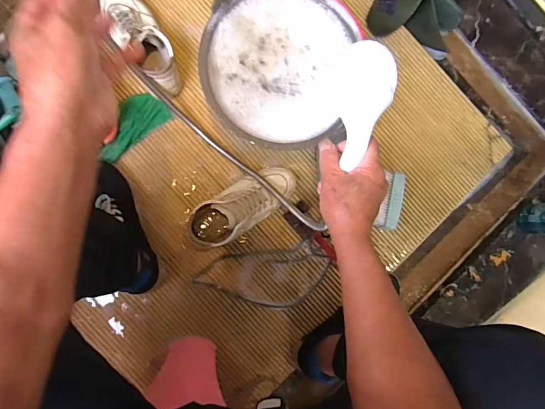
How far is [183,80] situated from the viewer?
798 millimetres

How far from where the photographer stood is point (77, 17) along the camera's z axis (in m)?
0.307

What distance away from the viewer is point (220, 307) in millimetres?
783

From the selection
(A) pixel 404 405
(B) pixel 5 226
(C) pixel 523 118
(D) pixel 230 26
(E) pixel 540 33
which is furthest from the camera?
(C) pixel 523 118

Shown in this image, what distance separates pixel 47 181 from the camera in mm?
284

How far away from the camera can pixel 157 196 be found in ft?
2.567

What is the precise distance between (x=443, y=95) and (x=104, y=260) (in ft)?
2.547

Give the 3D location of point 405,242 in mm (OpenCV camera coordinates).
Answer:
(292, 83, 846)

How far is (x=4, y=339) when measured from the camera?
10.29 inches

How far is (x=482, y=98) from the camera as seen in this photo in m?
0.894

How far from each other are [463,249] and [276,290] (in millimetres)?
428

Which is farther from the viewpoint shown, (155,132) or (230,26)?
(155,132)

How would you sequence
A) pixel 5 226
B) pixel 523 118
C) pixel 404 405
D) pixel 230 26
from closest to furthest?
pixel 5 226 → pixel 404 405 → pixel 230 26 → pixel 523 118

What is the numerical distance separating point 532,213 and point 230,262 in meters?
0.649

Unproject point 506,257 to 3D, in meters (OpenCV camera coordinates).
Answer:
(0.501, 0.114, 0.825)

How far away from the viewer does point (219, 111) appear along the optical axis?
646 mm

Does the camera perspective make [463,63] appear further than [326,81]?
Yes

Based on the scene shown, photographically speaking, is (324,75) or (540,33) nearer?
(324,75)

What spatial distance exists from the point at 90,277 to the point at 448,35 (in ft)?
2.947

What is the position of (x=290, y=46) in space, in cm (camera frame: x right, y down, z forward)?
(3.2, -27.8, 67.5)

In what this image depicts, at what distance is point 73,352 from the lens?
17.94 inches

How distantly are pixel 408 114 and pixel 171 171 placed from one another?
53.6cm

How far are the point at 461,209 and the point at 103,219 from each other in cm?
74.2
